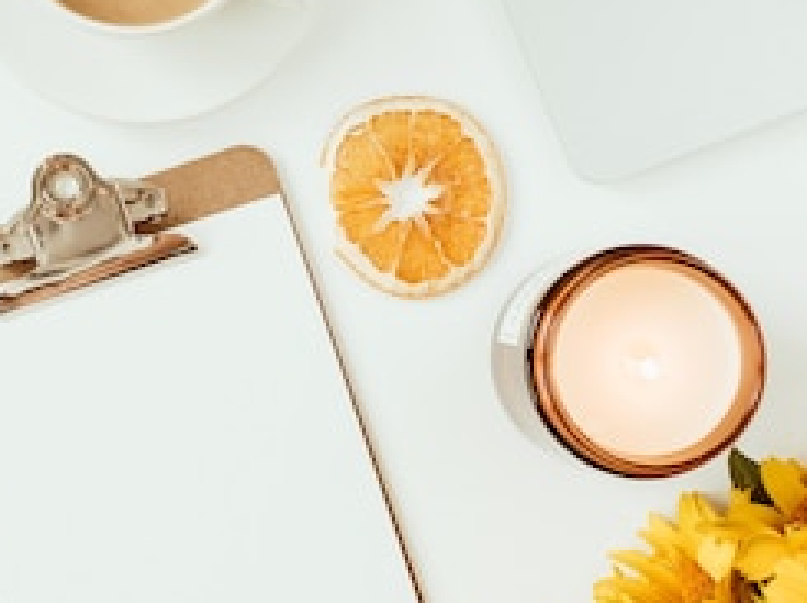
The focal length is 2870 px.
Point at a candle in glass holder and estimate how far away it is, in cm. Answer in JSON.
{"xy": [634, 360], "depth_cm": 96.2}
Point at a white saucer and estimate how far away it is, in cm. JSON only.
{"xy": [153, 54], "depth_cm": 100.9}
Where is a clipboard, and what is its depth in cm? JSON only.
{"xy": [172, 505], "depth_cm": 100.3}
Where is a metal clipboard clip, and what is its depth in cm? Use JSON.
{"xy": [80, 232], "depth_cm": 100.6}
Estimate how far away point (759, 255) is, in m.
1.014
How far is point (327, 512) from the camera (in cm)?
100.2
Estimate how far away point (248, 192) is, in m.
1.016
